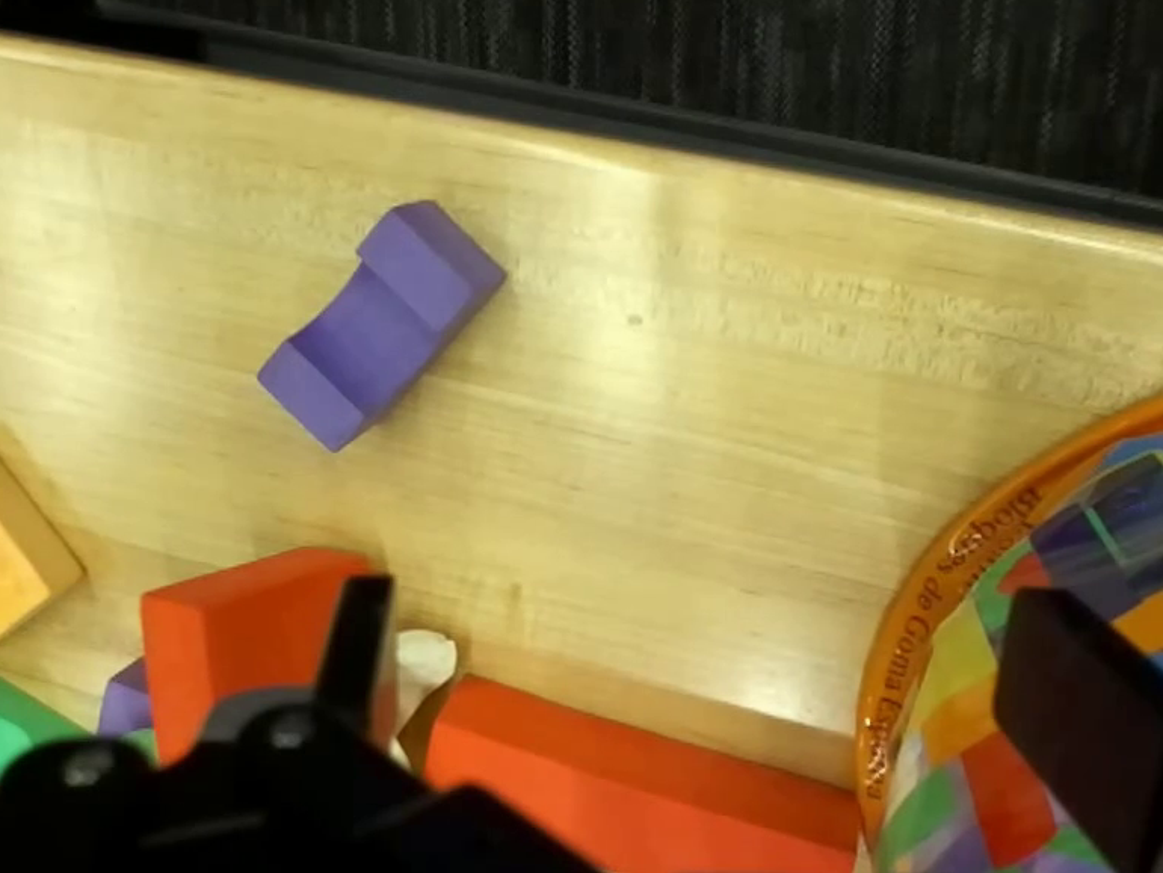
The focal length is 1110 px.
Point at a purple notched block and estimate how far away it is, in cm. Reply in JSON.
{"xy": [340, 370], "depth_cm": 36.4}
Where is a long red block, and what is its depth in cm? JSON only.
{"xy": [662, 808], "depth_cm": 38.0}
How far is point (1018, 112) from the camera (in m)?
1.104
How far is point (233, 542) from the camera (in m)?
0.437
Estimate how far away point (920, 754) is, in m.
0.271
